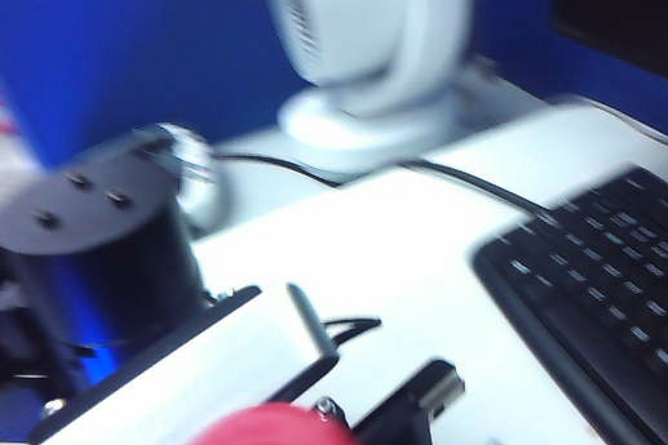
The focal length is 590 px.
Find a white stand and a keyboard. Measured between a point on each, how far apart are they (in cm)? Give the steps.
White stand: at (337, 141), depth: about 63.4 cm
Keyboard: at (638, 296), depth: about 36.0 cm
Difference across the image: about 24.2 cm
Depth difference = 63.4 - 36.0 = 27.4 cm
Straight-line distance = sqrt(difference across the image^2 + depth difference^2) = sqrt(24.2^2 + 27.4^2) = 36.6 cm
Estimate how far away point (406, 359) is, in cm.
38.3
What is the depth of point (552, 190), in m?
0.497
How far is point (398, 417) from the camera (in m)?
0.201
